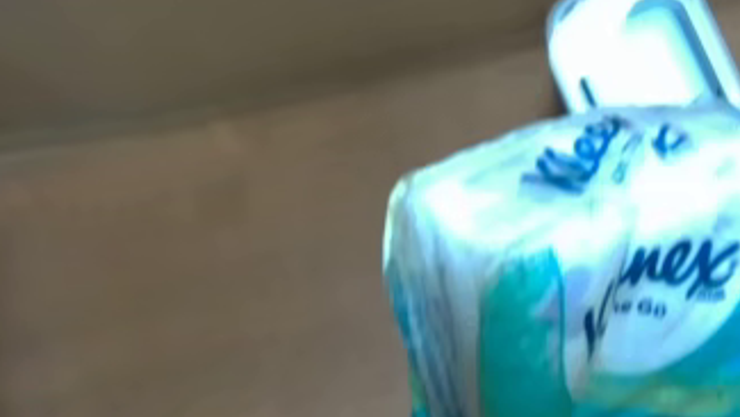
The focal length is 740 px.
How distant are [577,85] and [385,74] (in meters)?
0.173

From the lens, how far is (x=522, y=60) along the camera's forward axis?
19.88 inches

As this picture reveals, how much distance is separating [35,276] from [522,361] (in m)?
0.539

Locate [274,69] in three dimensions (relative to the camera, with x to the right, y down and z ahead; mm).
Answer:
(-63, -96, 533)

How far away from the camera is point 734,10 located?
469 millimetres

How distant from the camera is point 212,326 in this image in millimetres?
497

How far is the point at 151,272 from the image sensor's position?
52.8 cm

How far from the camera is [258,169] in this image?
536 mm

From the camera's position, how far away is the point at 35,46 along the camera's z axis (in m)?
0.517

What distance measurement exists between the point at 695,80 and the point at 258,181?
298 millimetres

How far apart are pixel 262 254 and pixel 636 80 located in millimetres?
264

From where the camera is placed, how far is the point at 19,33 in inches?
19.83

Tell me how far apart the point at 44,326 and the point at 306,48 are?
255mm

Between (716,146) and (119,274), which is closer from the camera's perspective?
(716,146)

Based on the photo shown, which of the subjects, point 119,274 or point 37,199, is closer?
point 119,274

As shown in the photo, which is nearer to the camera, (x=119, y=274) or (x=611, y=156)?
(x=611, y=156)

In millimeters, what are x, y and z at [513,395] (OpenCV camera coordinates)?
(15, 19, 75)

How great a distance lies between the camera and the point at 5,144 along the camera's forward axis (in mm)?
611

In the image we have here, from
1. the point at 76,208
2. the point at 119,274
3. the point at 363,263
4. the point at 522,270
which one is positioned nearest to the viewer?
the point at 522,270

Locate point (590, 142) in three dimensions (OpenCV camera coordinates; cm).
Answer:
(2.8, -0.8, 8.9)

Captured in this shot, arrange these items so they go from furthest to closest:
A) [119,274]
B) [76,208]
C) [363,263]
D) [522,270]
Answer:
[76,208], [119,274], [363,263], [522,270]

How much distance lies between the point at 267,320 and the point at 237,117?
0.158 m

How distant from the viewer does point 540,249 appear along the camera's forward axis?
0.074 metres
